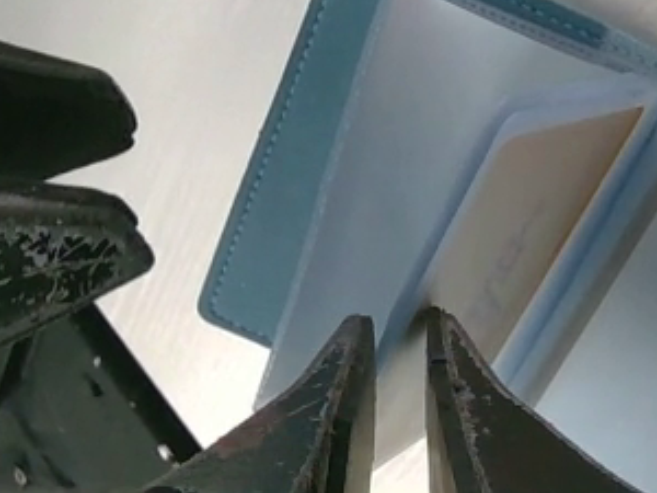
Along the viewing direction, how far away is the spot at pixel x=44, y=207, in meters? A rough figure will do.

approximately 0.12 meters

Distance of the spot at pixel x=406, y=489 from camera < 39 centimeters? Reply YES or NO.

YES

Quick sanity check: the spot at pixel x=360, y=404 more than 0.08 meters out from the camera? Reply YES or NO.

YES

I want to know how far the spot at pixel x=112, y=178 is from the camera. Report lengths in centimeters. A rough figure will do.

approximately 30 centimeters

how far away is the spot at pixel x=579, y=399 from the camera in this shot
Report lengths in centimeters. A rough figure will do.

approximately 19 centimeters

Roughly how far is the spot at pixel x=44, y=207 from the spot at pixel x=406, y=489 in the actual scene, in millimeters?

approximately 155 millimeters

